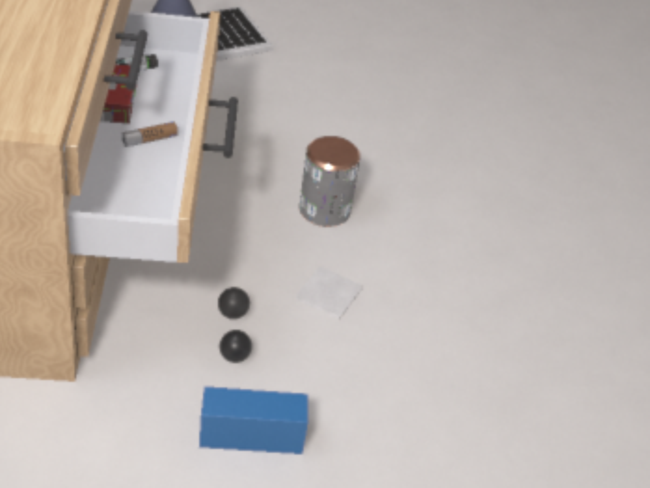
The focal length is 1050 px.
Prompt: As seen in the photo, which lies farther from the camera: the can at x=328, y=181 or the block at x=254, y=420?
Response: the can

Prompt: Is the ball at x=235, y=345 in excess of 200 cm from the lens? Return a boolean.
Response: false

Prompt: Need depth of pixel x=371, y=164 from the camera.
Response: 158.4 cm

